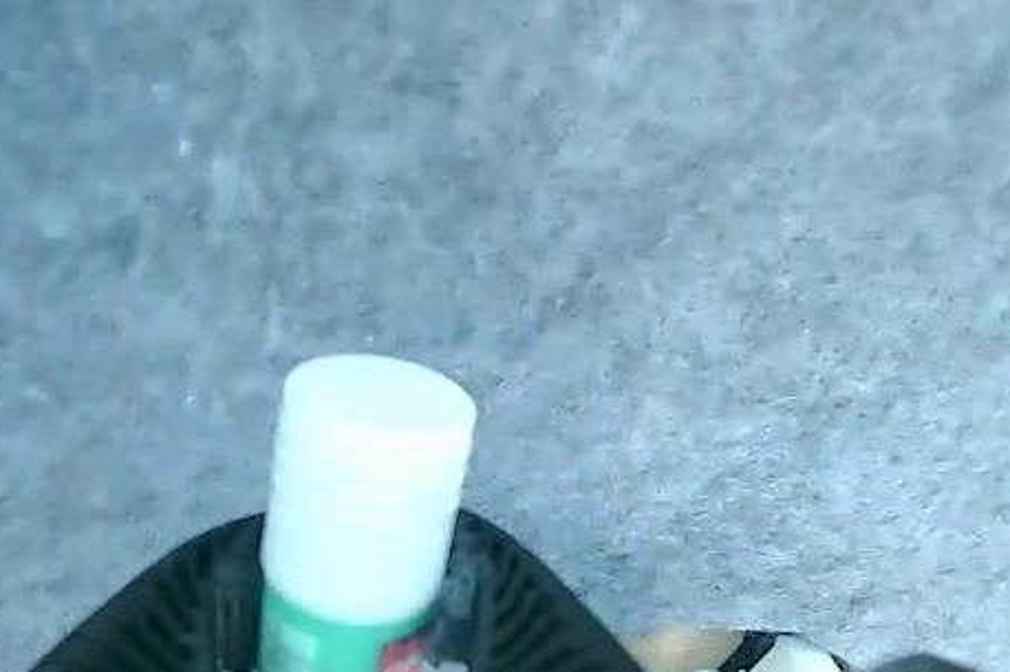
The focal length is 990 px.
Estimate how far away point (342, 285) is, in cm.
18.5
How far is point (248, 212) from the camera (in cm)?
17.5
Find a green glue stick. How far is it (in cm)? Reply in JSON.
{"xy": [336, 549], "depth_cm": 10.7}
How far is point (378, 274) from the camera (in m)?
0.185
